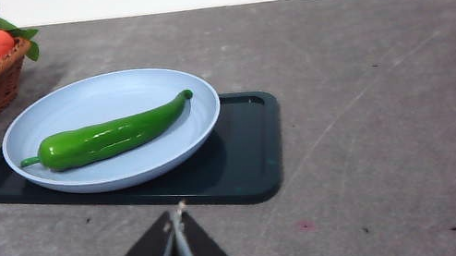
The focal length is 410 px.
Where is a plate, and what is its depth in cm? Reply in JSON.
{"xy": [110, 96], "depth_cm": 45.4}
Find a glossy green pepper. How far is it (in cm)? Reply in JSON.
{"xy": [66, 150], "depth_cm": 34.6}
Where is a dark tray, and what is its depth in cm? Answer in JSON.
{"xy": [235, 168], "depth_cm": 33.7}
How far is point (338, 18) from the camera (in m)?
0.58
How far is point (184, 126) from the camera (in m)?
0.39
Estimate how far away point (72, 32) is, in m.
0.72
